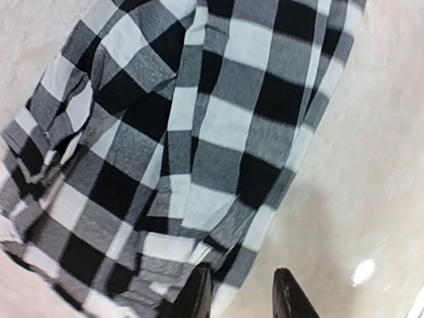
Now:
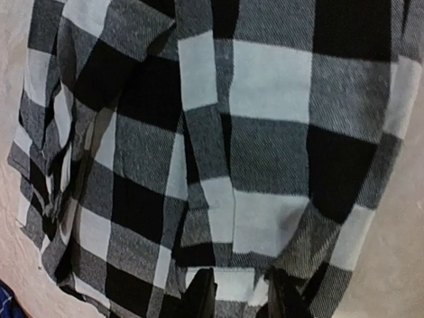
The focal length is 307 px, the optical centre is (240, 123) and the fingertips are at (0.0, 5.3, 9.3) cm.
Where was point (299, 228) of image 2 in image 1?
[228, 212]
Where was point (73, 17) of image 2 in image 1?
[110, 48]
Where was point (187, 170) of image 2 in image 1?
[161, 167]
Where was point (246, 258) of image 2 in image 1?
[190, 231]
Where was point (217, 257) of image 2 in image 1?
[170, 227]
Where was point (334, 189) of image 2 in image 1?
[252, 191]
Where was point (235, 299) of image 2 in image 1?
[176, 260]
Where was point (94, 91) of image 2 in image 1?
[112, 102]
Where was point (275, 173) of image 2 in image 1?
[218, 178]
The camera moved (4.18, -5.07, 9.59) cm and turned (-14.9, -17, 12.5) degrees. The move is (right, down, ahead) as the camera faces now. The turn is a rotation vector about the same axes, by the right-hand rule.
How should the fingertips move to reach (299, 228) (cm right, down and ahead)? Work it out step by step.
Same point in image 1: (228, 212)
Lens distortion: small
Without the rotation = (228, 212) rotated by (14.9, 17, -12.5) degrees = (330, 122)
Shift in y = 122 - 228 = -106 px
Pixels from centre = 122 - 123 = -1 px
Depth = (focal length * move down - pixels from centre * move ahead) / shift = (307 * (-5.07) - (-1) * 9.59) / (-106) = (-1556.49 - (-9.59)) / (-106) = -1546.9 / (-106) = 14.6 cm
Right of the camera ~ 2.9 cm
Down from the camera ~ 5.2 cm
Offset = (right, down, depth) - fingertips = (2.9, 5.2, 14.6) - (0.0, 5.3, 9.3) = (2.9, -0.1, 5.3) cm
Between the fingers? no
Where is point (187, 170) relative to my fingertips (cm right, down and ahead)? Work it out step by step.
Same point in image 1: (161, 167)
Lens distortion: small
Without the rotation = (161, 167) rotated by (14.9, 17, -12.5) degrees = (256, 92)
Shift in y = 92 - 170 = -78 px
Pixels from centre = 92 - 123 = -31 px
Depth = (focal length * move down - pixels from centre * move ahead) / shift = (307 * (-5.07) - (-31) * 9.59) / (-78) = (-1556.49 - (-297.29)) / (-78) = -1259.2 / (-78) = 16.1 cm
Right of the camera = (x - centre x) * depth / focal length = (187 - 240) * 16.1 / 307 = -2.8 cm
Down from the camera = (y - centre y) * depth / focal length = (170 - 123) * 16.1 / 307 = 2.5 cm
Offset = (right, down, depth) - fingertips = (-2.8, 2.5, 16.1) - (0.0, 5.3, 9.3) = (-2.8, -2.8, 6.8) cm
Between the fingers? no
